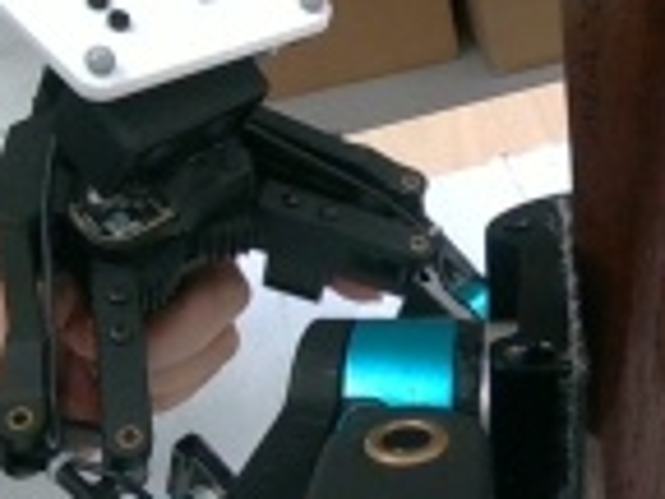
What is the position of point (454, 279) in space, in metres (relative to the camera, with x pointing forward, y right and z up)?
(0.301, 0.037, -0.009)

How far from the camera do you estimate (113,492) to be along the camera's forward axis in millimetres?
245

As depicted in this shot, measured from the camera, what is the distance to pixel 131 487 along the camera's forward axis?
0.246 meters

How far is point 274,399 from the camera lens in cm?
42.2

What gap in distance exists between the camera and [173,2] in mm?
232

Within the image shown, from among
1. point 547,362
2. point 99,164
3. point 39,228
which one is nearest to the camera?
point 547,362

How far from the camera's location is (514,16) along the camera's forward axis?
1.858 metres

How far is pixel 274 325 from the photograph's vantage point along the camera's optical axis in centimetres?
46.0

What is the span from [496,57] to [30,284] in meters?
1.733

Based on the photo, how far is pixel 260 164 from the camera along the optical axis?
302 millimetres

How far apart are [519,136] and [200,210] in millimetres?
317

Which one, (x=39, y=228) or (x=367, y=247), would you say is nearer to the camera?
(x=39, y=228)

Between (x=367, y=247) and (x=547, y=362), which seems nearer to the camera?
(x=547, y=362)

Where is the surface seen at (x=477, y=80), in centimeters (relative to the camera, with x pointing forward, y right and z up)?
(191.0, 28.2, 32.4)

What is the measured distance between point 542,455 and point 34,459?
0.193 m

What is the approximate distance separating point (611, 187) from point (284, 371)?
355mm

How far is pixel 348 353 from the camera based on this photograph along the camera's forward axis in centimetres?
8.8

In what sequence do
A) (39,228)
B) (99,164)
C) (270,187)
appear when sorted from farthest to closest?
(270,187) > (39,228) > (99,164)

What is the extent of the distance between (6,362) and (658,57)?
0.209m

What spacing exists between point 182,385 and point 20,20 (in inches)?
5.49

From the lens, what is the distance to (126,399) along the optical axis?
25.3 cm

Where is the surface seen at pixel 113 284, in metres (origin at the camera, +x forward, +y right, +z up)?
(0.267, -0.053, -0.009)
